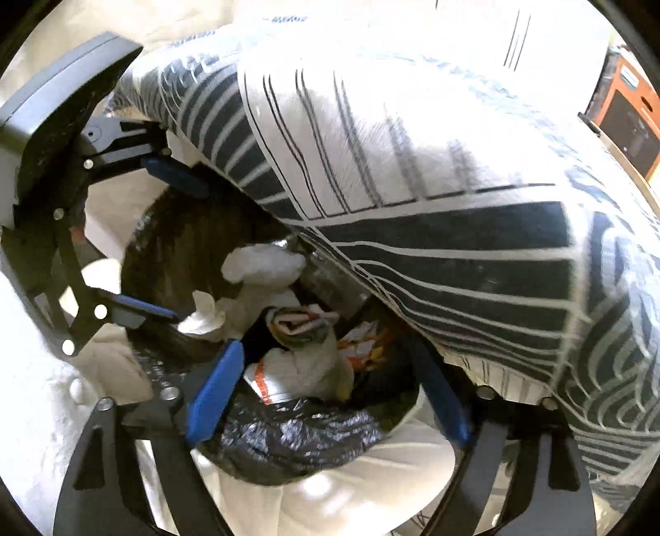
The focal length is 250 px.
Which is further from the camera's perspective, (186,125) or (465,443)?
(186,125)

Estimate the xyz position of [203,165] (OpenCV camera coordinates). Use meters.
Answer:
(-0.085, -0.078, 0.154)

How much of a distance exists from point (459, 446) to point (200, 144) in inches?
6.15

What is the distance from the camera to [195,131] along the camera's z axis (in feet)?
0.312

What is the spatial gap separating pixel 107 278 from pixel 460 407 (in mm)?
152

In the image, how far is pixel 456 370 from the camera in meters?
0.079

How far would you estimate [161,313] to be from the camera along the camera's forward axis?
11.3cm

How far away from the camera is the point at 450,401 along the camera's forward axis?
0.069 m

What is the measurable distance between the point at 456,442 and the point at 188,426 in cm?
7.8

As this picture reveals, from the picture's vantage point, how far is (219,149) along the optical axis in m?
0.088

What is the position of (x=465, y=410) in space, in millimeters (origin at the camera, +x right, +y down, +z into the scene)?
(44, 41, 62)

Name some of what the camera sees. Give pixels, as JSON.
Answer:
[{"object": "orange band", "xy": [261, 383]}, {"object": "folded colourful printed wrapper", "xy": [299, 324]}]

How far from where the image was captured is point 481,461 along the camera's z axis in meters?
0.042

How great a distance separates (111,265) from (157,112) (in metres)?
0.105

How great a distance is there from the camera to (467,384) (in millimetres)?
72

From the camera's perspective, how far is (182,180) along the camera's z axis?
14.4 cm

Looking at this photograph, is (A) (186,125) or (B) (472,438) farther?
(A) (186,125)
